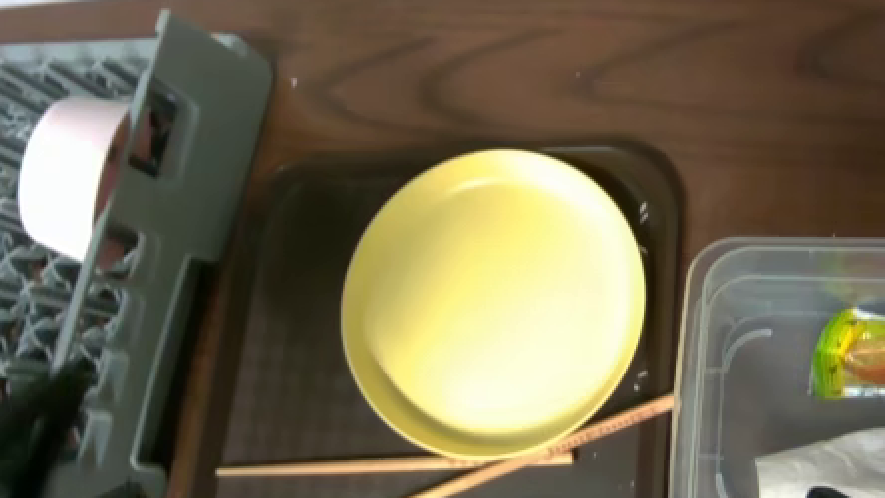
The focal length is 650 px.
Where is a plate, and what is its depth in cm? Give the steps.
Location: (495, 295)
Endpoints: (353, 374), (633, 234)
Apparent size = √((633 − 353)² + (374 − 234)²) = 313 px
Actual size ≈ 18.6 cm
Depth = focal length × actual size ÷ apparent size = 650 × 18.6 ÷ 313 = 38.6 cm
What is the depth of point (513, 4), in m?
0.440
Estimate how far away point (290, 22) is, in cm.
50.6
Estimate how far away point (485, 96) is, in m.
0.431
